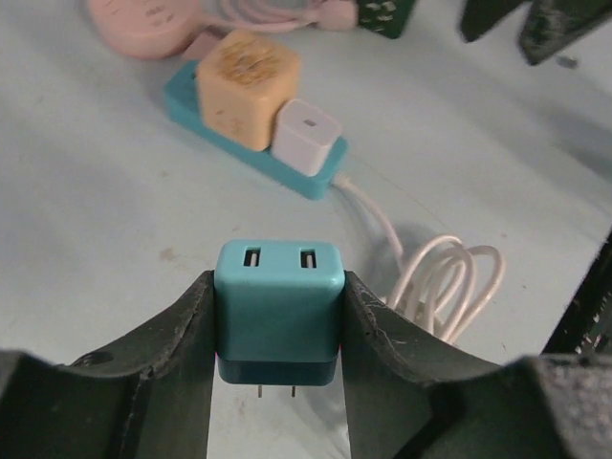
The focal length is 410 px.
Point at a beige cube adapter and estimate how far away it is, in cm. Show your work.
Pixel: (248, 72)
Edges: (219, 133), (267, 39)
Apparent size = sqrt((267 - 219)^2 + (133 - 39)^2) = 106 px
True size: about 7.6 cm
Depth = focal length * true size / apparent size = 410 * 7.6 / 106 = 29.4 cm
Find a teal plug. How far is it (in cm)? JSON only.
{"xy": [278, 276], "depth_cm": 12.1}
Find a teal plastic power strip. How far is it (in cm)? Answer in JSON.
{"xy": [312, 186], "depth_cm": 32.9}
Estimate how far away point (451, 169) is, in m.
0.369
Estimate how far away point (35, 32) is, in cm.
38.8
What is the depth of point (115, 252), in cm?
31.5
